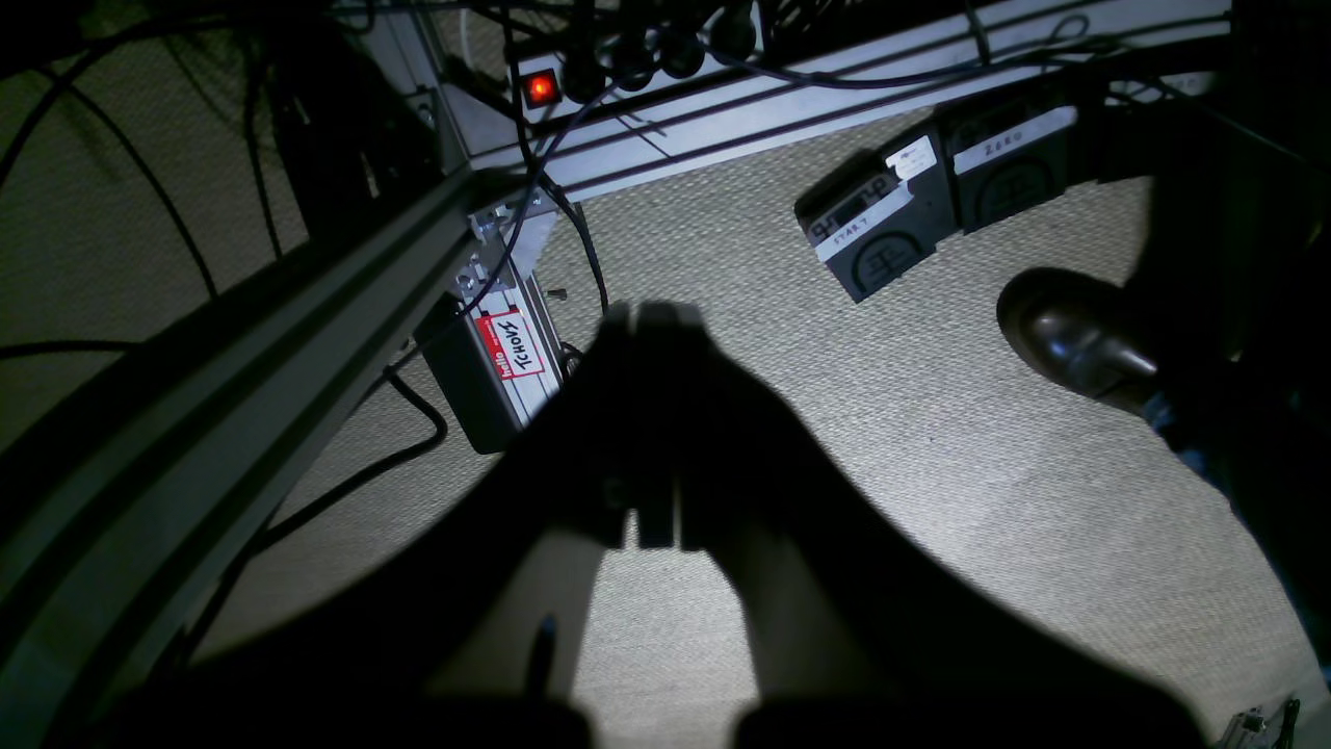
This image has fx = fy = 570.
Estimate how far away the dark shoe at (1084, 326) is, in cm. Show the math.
Physical size ≈ 11.0 cm
Opposite edges: (1062, 385), (1101, 282)
Apparent size = √((1101 - 1062)² + (385 - 282)²) = 110 px
Depth = focal length × physical size / apparent size = 570 × 11.0 / 110 = 57.0 cm
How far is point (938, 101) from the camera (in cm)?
44.8
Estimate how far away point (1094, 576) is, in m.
0.846
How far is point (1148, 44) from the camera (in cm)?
42.7
